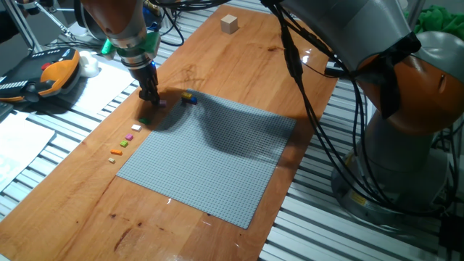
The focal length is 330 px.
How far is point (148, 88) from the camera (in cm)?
97.3
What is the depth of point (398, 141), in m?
0.548
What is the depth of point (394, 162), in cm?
65.8
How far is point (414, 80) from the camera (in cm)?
48.5
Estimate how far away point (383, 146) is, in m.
0.669
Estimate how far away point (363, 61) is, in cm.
52.0
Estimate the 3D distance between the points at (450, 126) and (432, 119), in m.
0.028
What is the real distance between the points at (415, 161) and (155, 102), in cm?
72.6
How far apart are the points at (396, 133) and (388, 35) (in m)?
0.154
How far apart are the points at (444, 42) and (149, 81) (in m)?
0.726
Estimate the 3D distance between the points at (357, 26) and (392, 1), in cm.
6.1
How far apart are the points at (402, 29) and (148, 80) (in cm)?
68.5
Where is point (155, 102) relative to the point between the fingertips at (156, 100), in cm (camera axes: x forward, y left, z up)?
-2.7, -0.4, -0.9
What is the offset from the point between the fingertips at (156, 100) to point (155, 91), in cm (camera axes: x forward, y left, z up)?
-1.6, -0.1, 2.6
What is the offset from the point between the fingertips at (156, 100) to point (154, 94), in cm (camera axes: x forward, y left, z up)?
-5.5, -0.6, 1.3
